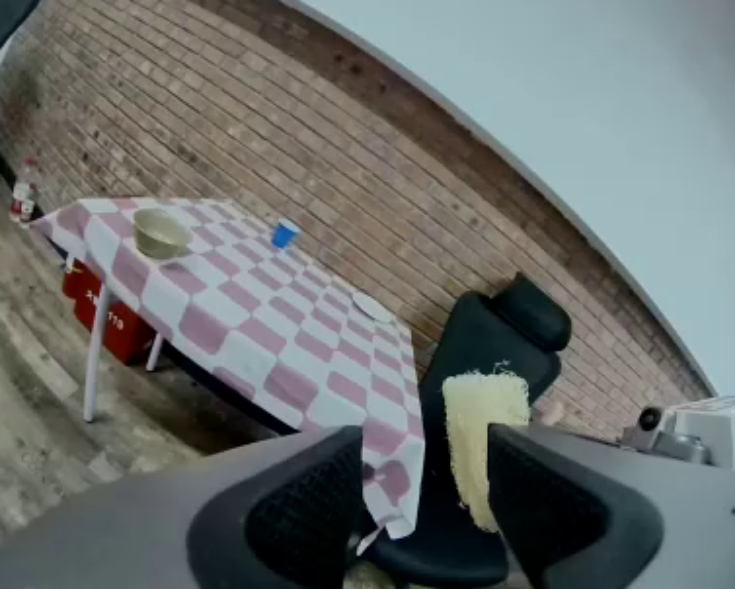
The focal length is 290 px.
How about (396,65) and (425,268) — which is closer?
(396,65)

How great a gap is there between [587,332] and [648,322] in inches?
14.85

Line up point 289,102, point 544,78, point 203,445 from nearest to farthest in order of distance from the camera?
point 544,78 → point 289,102 → point 203,445

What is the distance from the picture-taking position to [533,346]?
0.957 m

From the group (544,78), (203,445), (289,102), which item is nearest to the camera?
(544,78)

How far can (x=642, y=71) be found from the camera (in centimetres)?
63.7

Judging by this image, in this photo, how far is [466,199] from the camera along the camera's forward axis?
988mm

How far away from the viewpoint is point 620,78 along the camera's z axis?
2.188 feet

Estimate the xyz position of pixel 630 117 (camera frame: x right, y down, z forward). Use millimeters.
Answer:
(921, -654, 703)

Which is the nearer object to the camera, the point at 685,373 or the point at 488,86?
the point at 488,86

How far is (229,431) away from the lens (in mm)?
1164

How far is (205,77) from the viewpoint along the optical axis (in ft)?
3.113

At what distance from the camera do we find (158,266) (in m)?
0.499

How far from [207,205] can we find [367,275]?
58.1 cm

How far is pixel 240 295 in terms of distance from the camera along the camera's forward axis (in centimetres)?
60.4

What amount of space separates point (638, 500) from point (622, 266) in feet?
4.049

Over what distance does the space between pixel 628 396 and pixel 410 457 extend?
1451mm

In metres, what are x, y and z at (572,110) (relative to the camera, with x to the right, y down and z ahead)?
(0.660, -0.630, 0.737)

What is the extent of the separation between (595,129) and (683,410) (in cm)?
106.2

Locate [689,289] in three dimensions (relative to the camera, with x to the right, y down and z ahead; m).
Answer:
(1.416, -0.013, 0.847)

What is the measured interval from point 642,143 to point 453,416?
126.8cm

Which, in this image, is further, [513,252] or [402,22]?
[513,252]

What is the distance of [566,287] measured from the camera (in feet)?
3.400
